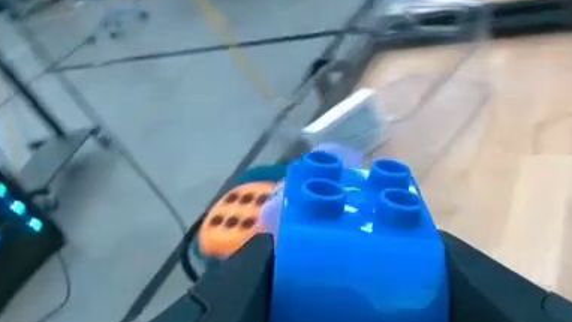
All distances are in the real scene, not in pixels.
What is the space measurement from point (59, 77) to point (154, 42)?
937 millimetres

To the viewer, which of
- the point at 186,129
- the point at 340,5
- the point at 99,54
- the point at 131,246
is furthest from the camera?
the point at 99,54

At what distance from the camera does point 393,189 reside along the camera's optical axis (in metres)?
0.102

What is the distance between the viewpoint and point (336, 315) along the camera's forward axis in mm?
84

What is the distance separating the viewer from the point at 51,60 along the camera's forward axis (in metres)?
4.741

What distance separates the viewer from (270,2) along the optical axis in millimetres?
3900

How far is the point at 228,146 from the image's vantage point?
248.3 cm

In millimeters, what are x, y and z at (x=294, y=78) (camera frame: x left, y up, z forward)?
(-49, 467, 2762)

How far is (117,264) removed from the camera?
82.09 inches

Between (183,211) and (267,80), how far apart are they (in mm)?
1054

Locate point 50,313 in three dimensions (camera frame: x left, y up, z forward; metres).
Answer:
(0.965, -0.626, 2.009)

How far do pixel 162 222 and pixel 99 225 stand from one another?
15.94 inches

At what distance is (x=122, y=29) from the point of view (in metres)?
5.099

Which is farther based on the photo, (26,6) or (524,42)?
(26,6)

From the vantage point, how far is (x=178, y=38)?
13.615 feet

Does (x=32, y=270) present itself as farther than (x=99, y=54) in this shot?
No

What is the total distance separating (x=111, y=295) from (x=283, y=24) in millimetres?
2221

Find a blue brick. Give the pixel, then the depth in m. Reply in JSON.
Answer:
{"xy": [357, 262], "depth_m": 0.086}
